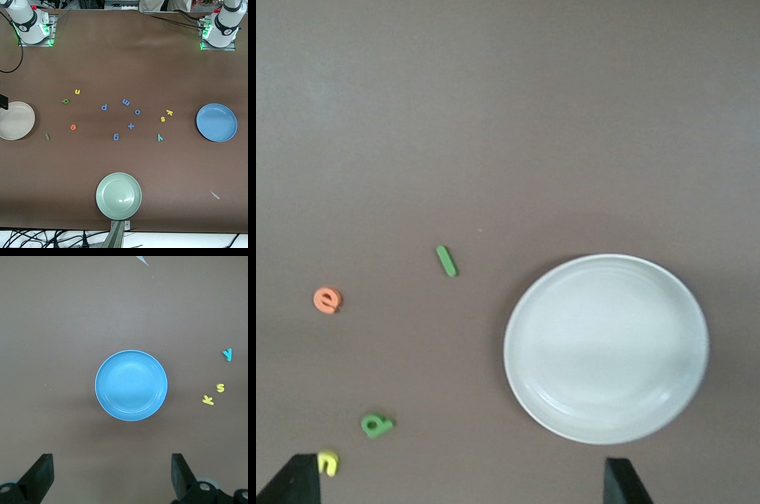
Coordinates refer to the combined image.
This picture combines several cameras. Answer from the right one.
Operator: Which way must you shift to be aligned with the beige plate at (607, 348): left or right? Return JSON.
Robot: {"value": "right"}
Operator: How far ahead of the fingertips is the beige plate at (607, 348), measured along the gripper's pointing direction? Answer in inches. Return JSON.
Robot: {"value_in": 13.0}
